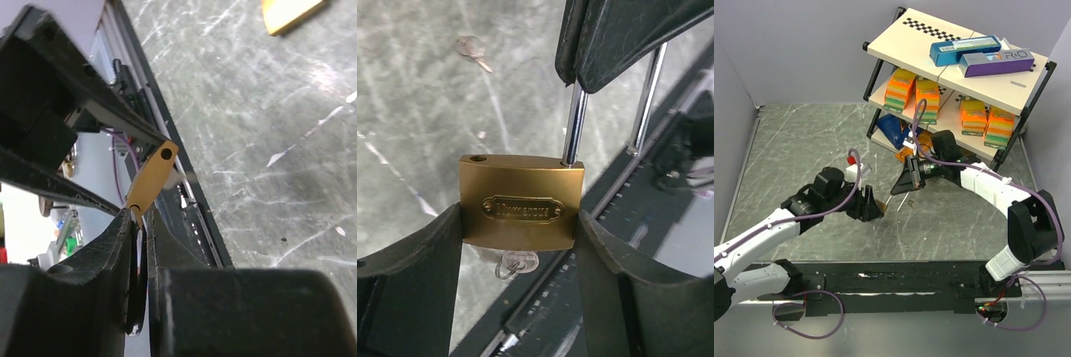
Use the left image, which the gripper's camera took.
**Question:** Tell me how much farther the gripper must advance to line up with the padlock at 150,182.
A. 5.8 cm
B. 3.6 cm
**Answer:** B

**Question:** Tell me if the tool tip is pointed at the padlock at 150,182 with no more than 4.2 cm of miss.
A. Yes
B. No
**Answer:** A

